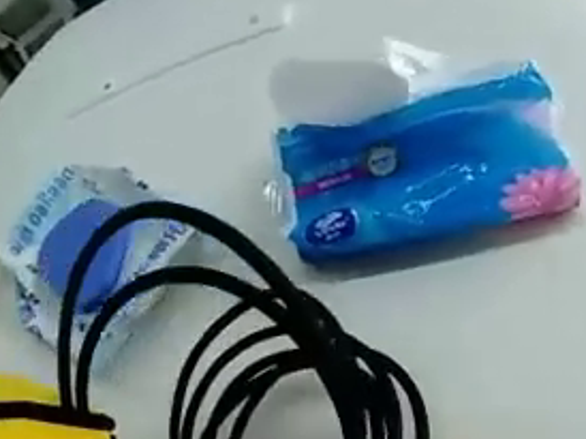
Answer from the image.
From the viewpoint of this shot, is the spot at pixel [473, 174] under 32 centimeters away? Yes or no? yes
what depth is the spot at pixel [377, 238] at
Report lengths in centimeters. approximately 19.7 centimeters
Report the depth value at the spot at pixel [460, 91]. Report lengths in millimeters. approximately 185 millimeters
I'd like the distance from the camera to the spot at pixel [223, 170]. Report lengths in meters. approximately 0.307 meters
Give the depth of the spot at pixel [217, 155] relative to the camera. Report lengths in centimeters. approximately 32.1 centimeters
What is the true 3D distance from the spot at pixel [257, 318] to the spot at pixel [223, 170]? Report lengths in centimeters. approximately 12.5 centimeters
